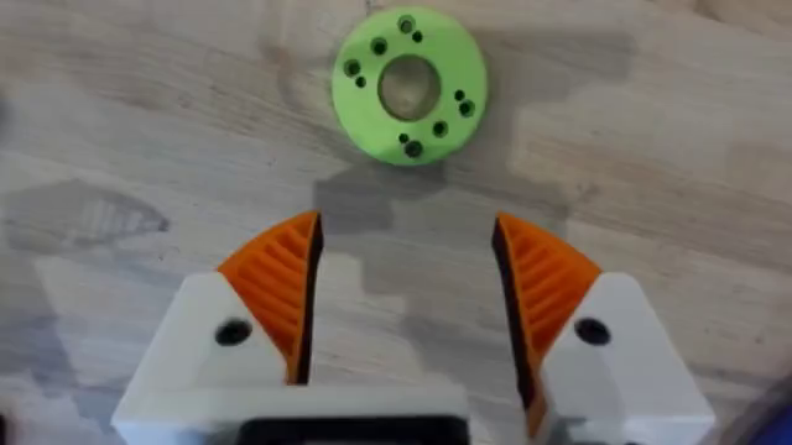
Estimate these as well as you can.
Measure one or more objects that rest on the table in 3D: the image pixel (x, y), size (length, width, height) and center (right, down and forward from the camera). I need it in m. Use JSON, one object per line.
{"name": "green ring", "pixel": [385, 36], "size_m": [0.086, 0.085, 0.019], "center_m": [0.007, -0.078, 0.263]}

